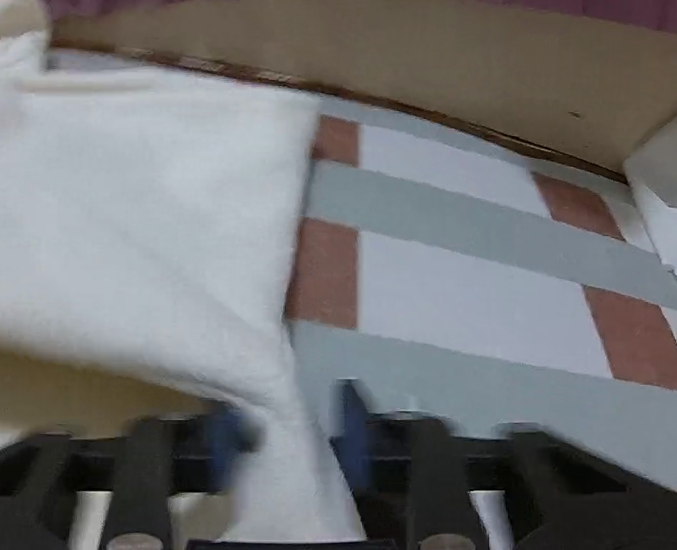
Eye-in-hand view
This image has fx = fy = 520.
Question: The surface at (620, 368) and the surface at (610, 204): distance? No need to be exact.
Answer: 178 millimeters.

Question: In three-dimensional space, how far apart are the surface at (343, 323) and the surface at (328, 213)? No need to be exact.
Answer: 81 millimeters.

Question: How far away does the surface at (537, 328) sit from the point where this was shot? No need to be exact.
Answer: 257 millimeters.

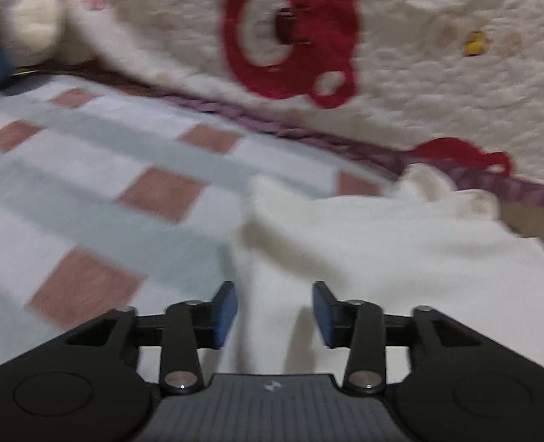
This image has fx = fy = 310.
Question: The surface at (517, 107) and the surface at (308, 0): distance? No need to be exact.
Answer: 348 millimeters.

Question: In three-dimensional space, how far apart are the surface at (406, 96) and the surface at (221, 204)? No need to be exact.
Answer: 301 millimeters.

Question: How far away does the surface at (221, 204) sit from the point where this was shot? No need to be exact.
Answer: 304 millimeters.

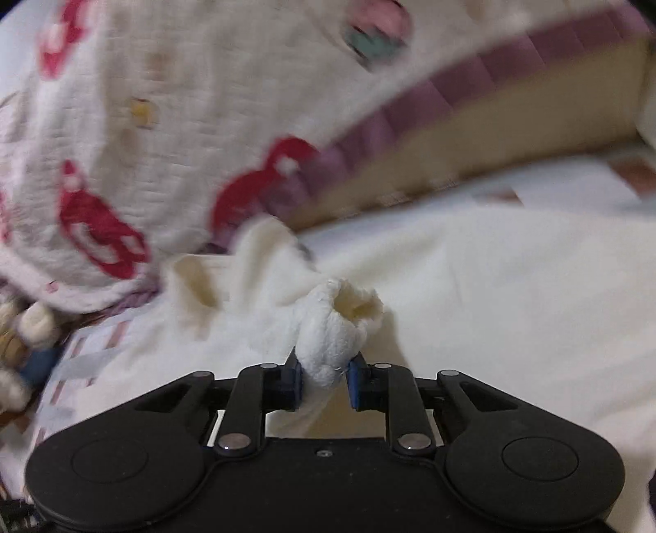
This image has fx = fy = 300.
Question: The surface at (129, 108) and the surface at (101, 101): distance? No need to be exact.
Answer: 50 millimeters.

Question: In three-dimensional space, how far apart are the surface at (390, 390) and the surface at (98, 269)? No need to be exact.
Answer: 566 millimeters.

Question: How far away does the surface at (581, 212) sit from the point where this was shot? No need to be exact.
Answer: 183 millimeters.

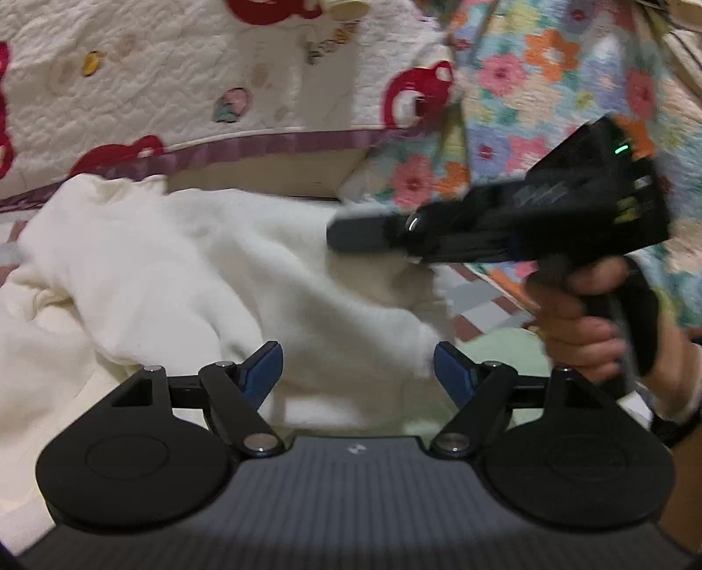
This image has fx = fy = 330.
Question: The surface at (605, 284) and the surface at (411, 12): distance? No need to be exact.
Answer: 809 millimeters.

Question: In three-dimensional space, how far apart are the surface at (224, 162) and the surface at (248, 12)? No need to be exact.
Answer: 297 millimeters.

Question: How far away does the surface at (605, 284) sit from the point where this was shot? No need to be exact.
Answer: 128 millimeters.

